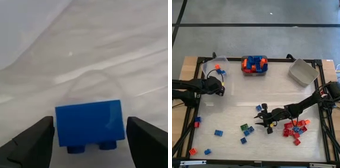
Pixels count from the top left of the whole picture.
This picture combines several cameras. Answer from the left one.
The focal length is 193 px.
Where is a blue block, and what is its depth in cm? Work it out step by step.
Location: (89, 127)
Opposite edges: (56, 131), (123, 123)
Size in pixels = √((123 − 56)² + (131 − 123)²) = 67 px
True size ≈ 3.5 cm
Depth = focal length × true size ÷ size in pixels = 193 × 3.5 ÷ 67 = 10.1 cm
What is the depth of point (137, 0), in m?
0.13
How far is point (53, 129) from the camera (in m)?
0.11
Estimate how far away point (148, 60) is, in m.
0.12
